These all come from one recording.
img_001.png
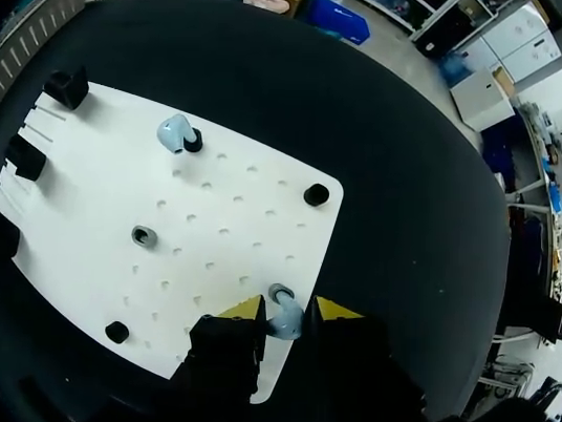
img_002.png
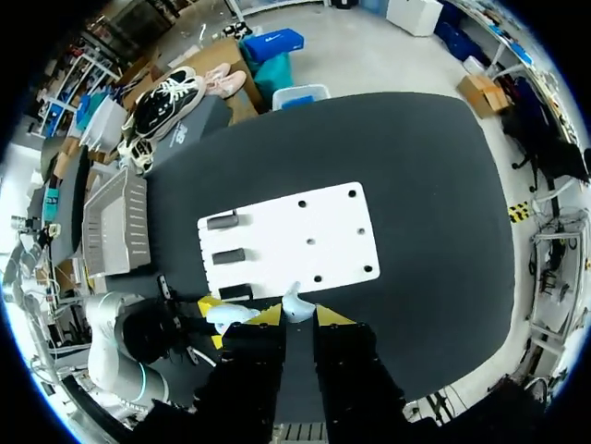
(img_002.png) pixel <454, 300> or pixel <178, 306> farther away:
pixel <454, 300>
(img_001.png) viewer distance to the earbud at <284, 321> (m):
0.080
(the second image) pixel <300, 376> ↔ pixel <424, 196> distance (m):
0.409
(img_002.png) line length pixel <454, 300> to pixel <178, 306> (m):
0.460
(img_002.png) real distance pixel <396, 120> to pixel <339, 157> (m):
0.150
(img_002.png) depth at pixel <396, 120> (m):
0.299
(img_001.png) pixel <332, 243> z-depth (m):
0.142
